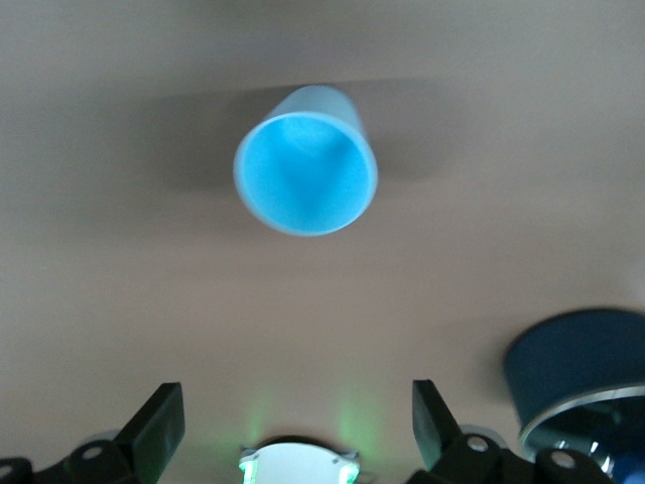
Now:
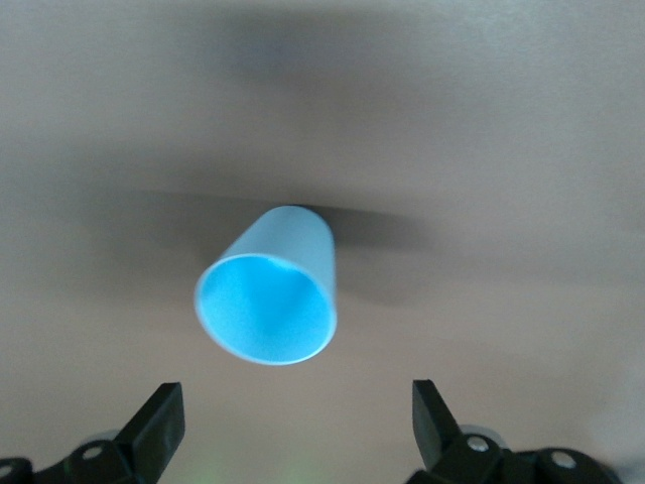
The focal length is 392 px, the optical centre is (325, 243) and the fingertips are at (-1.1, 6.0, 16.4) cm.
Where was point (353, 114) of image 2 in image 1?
out of view
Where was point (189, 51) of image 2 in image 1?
out of view
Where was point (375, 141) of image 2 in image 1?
out of view
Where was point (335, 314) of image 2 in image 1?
[373, 168]
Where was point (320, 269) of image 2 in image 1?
[352, 126]
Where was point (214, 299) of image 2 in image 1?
[255, 168]
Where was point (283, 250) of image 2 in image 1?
[317, 109]
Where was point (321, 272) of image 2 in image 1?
[356, 128]
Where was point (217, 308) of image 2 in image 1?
[258, 177]
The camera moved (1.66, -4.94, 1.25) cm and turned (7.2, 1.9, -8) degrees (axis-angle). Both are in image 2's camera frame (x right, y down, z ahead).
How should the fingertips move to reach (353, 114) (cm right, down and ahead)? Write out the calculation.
In image 1: out of view, so can't triangulate
Depth by eye: about 23.1 cm
Right of the camera = (x - centre x) * depth / focal length = (353 - 325) * 23.1 / 392 = 1.7 cm
Down from the camera = (y - centre y) * depth / focal length = (114 - 243) * 23.1 / 392 = -7.6 cm
Offset = (right, down, depth) - fingertips = (1.7, -7.6, 23.1) - (-1.1, 6.0, 16.4) = (2.8, -13.6, 6.7) cm
Between the fingers? no
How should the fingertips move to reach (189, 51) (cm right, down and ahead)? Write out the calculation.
In image 1: out of view, so can't triangulate
Depth by eye: about 22.6 cm
Right of the camera = (x - centre x) * depth / focal length = (189 - 325) * 22.6 / 392 = -7.8 cm
Down from the camera = (y - centre y) * depth / focal length = (51 - 243) * 22.6 / 392 = -11.1 cm
Offset = (right, down, depth) - fingertips = (-7.8, -11.1, 22.6) - (-1.1, 6.0, 16.4) = (-6.7, -17.1, 6.2) cm
Between the fingers? no
